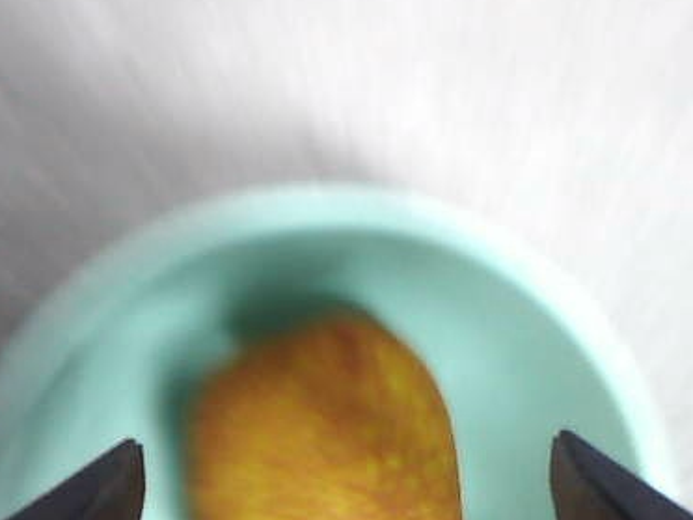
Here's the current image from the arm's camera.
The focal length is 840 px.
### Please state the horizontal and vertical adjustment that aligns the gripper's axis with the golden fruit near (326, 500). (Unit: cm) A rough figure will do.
left: 1 cm, then down: 2 cm

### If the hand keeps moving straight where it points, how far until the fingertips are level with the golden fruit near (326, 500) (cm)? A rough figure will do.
2 cm

